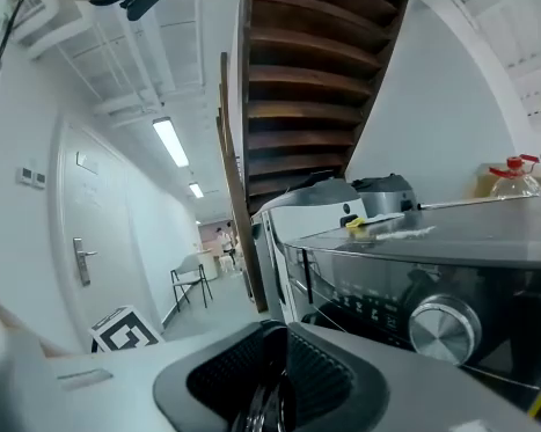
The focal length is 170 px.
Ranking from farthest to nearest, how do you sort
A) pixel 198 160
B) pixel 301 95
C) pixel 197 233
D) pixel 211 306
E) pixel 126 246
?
pixel 197 233
pixel 198 160
pixel 211 306
pixel 126 246
pixel 301 95

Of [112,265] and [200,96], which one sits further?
[200,96]

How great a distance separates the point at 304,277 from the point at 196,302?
270.5cm

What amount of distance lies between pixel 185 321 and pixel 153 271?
0.761 meters

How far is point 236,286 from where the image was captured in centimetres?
291.2

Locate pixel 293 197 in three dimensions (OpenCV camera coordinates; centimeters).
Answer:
(10.9, -8.9, 83.1)

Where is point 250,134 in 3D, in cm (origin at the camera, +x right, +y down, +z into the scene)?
(-16.5, -68.2, 142.8)

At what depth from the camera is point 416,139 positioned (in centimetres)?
109.1

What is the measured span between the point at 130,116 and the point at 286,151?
1654 mm

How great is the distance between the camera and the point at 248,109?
122.1cm

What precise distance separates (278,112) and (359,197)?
2.950 feet

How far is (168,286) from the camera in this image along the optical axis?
2238 millimetres

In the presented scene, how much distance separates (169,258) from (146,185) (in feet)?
3.890

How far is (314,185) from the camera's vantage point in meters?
0.831

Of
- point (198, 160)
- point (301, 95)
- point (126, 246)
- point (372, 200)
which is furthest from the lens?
point (198, 160)

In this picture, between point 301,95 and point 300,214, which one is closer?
point 300,214

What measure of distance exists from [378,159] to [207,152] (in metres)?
2.575

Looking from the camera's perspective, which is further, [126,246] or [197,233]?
[197,233]

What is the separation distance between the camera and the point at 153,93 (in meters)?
1.275

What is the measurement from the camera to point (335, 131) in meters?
1.667

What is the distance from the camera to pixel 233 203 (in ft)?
6.053

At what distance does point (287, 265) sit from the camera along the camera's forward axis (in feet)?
1.698

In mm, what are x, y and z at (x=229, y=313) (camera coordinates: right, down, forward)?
(-500, 1164, 1889)
